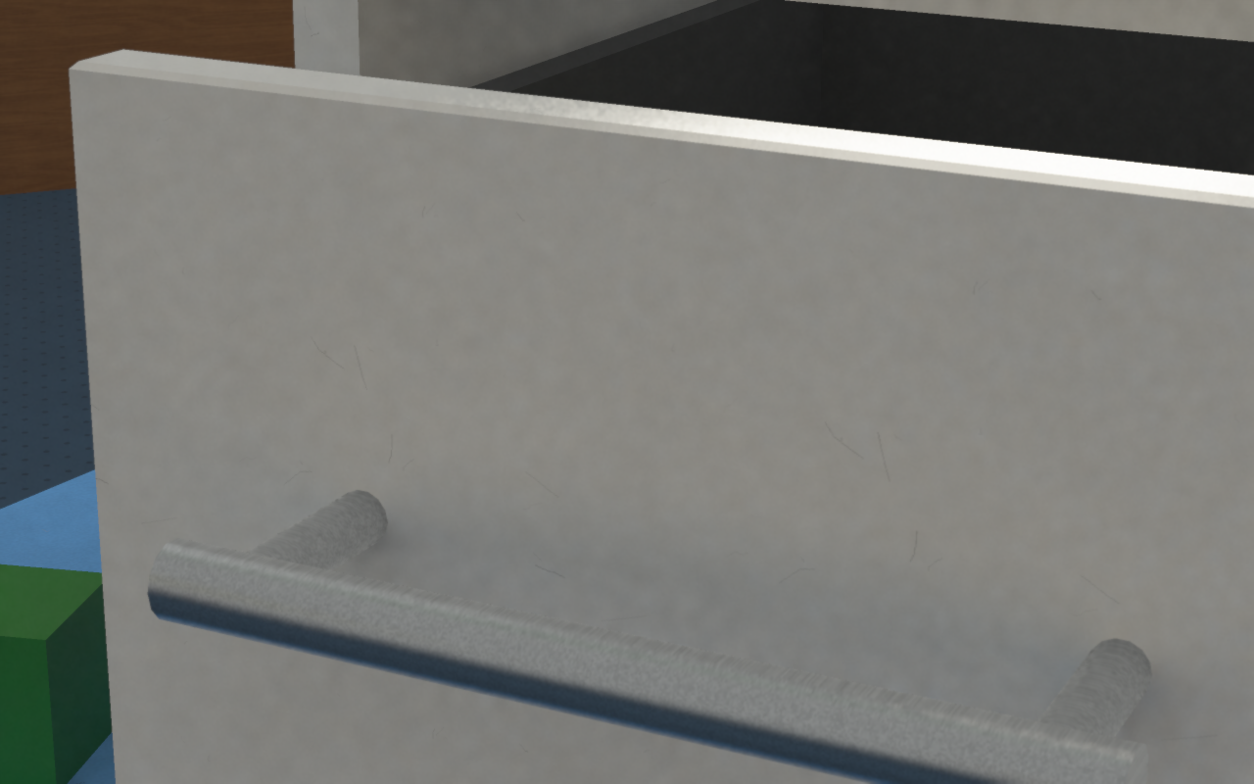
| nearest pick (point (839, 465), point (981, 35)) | point (839, 465) |
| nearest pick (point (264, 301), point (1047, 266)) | point (1047, 266) |
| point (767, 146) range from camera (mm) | 294 |
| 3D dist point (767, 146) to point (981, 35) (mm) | 264 |
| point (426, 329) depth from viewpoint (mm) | 323 |
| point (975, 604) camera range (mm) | 298 |
